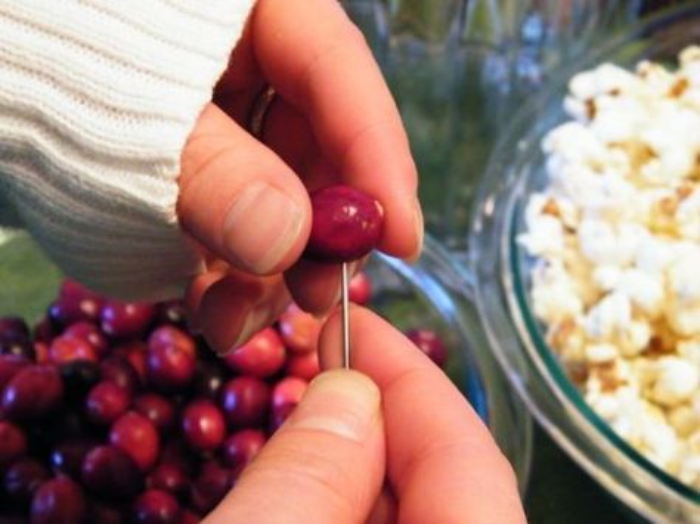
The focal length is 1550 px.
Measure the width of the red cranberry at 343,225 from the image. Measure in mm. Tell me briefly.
Roughly 15 mm.
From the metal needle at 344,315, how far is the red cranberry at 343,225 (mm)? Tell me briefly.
I get 18 mm.
